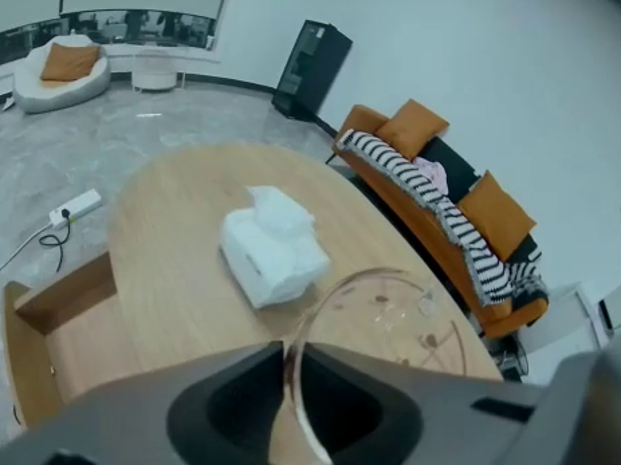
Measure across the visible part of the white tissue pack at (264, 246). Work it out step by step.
Physical size ≈ 10.4 cm
Edge pixels: (228, 263), (312, 225)
Size in pixels = √((312 − 228)² + (263 − 225)²) = 92 px
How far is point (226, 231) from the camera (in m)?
0.212
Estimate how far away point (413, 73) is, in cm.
127.8
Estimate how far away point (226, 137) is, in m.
1.308
